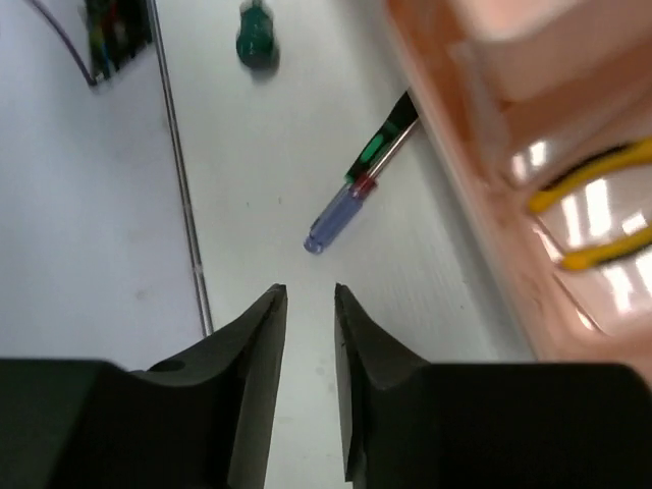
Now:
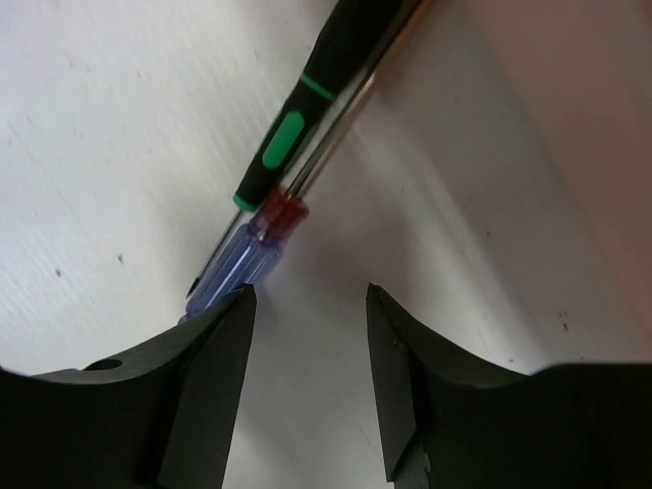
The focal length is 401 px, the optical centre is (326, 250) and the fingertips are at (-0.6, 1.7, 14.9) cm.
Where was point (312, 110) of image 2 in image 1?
[387, 136]
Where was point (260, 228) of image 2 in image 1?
[355, 190]
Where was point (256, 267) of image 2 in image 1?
[348, 209]
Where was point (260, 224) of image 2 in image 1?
[354, 187]
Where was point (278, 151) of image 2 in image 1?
[369, 153]
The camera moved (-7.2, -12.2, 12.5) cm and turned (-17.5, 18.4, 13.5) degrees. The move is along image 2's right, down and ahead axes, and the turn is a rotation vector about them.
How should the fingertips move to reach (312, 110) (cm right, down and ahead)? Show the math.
Same point in image 1: (387, 136)
Lens distortion: small
Without the rotation = (387, 136) rotated by (17.5, -18.4, -13.5) degrees = (207, -14)
Shift in y = -14 - 110 = -124 px
Pixels from centre = -14 - 250 = -264 px
Depth = (focal length * move down - pixels from centre * move ahead) / shift = (401 * (-12.2) - (-264) * 12.5) / (-124) = (-4892.2 - (-3300)) / (-124) = -1592.2 / (-124) = 12.8 cm
Right of the camera = (x - centre x) * depth / focal length = (312 - 326) * 12.8 / 401 = -0.4 cm
Down from the camera = (y - centre y) * depth / focal length = (110 - 250) * 12.8 / 401 = -4.5 cm
From the fingertips = (right, down, depth) - fingertips = (-0.4, -4.5, 12.8) - (-0.6, 1.7, 14.9) = (0.2, -6.2, -2.1) cm
Is that point where the fingertips would close? no
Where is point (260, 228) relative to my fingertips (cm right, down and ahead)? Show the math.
Same point in image 1: (355, 190)
Lens distortion: small
Without the rotation = (355, 190) rotated by (17.5, -18.4, -13.5) degrees = (187, 60)
Shift in y = 60 - 228 = -168 px
Pixels from centre = 60 - 250 = -190 px
Depth = (focal length * move down - pixels from centre * move ahead) / shift = (401 * (-12.2) - (-190) * 12.5) / (-168) = (-4892.2 - (-2375)) / (-168) = -2517.2 / (-168) = 15.0 cm
Right of the camera = (x - centre x) * depth / focal length = (260 - 326) * 15.0 / 401 = -2.5 cm
Down from the camera = (y - centre y) * depth / focal length = (228 - 250) * 15.0 / 401 = -0.8 cm
From the fingertips = (right, down, depth) - fingertips = (-2.5, -0.8, 15.0) - (-0.6, 1.7, 14.9) = (-1.9, -2.5, 0.1) cm
Is that point where the fingertips would close? no
